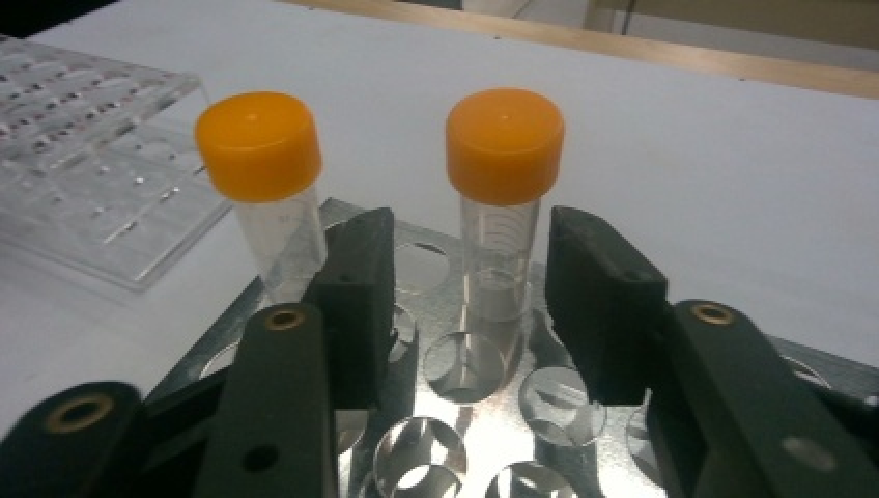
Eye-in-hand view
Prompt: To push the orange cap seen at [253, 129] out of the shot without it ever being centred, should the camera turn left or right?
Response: right

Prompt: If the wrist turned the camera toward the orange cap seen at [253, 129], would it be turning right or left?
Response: left

